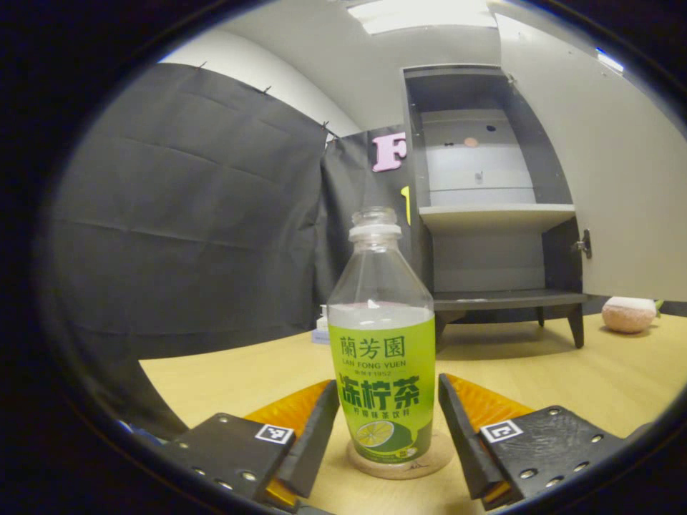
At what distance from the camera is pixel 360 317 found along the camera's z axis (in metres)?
0.116

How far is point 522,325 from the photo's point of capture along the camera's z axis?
1.775 ft

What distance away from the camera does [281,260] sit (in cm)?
108.6

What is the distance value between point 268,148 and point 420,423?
1339 millimetres

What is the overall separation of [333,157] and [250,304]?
112.8cm

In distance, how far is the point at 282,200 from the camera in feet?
3.725

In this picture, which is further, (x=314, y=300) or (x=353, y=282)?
(x=314, y=300)

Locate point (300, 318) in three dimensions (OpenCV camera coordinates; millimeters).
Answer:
(-225, 344, 1100)

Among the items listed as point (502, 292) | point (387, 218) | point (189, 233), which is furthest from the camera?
point (189, 233)

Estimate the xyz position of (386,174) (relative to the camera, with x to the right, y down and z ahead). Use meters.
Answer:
(0.234, -0.547, 1.221)

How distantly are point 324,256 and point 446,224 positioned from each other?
2.605ft

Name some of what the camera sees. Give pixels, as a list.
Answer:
- pale ceiling (368, 50)
- bright rectangular light panel (418, 13)
- white wall (261, 71)

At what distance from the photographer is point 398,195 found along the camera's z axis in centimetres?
115.3

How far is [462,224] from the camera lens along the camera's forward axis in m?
0.504

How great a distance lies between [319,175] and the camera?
1379 millimetres

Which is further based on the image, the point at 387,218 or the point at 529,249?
the point at 529,249

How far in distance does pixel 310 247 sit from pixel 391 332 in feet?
3.735

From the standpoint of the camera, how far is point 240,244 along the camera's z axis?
937mm
